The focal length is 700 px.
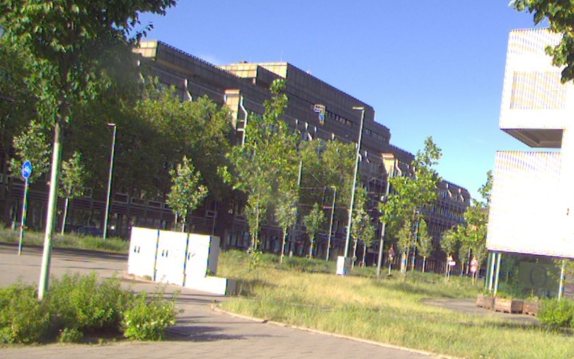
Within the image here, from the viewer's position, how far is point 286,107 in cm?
2734

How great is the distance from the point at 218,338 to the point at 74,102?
3467mm

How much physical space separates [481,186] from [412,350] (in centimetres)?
3875

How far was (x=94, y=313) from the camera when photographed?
8940mm

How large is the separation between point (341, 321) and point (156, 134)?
229ft

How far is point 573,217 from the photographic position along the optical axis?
31846mm

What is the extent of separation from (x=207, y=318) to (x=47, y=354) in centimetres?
451

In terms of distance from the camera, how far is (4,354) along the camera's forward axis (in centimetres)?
748

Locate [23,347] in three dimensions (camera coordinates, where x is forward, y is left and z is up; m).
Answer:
(8.07, 2.79, -1.78)

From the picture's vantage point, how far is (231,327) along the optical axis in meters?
11.1

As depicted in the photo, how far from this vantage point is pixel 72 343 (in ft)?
27.1

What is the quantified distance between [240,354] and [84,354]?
67.6 inches

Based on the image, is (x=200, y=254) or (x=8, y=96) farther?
(x=8, y=96)

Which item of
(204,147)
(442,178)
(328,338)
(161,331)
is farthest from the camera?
(204,147)

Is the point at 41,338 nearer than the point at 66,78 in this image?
Yes

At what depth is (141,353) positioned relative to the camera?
26.7 ft

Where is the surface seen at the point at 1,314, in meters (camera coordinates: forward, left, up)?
(8.35, 3.10, -1.48)

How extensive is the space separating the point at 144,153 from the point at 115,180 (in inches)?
174

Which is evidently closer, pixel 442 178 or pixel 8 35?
pixel 8 35

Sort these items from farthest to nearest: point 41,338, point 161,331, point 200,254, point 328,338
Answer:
point 200,254 > point 328,338 > point 161,331 > point 41,338

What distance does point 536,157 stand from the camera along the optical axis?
33609mm

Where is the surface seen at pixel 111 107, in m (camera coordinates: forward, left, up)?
(9.81, 2.19, 0.85)

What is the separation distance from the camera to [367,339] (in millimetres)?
10823
